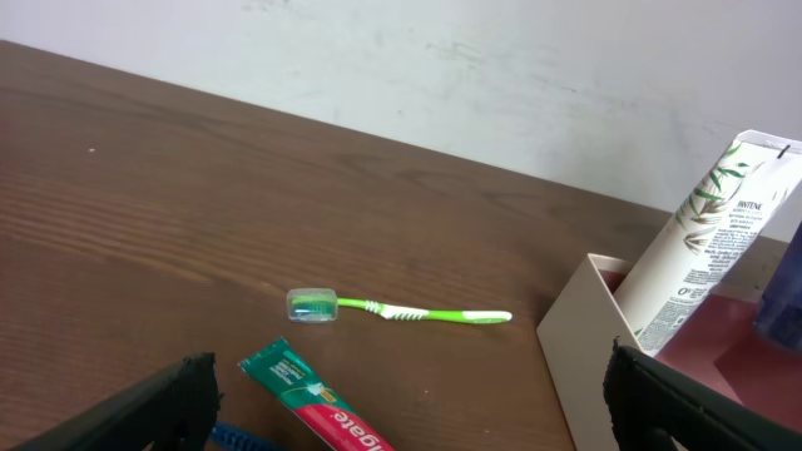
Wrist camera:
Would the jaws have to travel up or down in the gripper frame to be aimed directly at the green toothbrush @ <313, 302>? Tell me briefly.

Go down.

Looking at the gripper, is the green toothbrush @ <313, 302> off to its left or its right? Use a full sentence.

To bring the tool in line with the green toothbrush @ <313, 302>, nudge it left.

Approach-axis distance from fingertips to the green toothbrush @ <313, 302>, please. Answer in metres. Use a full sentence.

The green toothbrush @ <313, 302> lies ahead of the gripper tips, along the gripper axis, by 0.179 m.

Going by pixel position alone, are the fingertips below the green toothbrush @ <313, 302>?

Yes.

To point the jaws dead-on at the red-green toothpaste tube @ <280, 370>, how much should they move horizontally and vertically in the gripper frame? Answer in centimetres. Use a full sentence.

It's 7.8 cm left and 12.1 cm down in the gripper's frame.

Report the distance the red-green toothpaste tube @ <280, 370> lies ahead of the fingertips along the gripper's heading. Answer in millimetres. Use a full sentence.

Along the gripper's pointing direction, the red-green toothpaste tube @ <280, 370> lies ahead of the fingertips by 118 mm.

